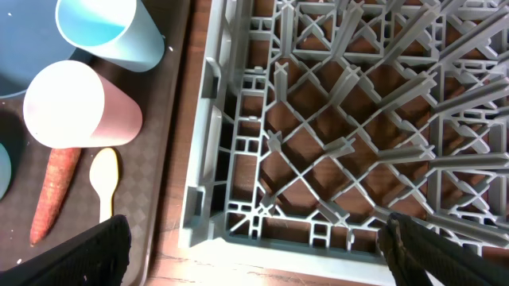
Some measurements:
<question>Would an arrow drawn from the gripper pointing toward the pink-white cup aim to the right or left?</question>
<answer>left</answer>
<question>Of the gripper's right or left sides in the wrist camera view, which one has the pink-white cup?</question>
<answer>left</answer>
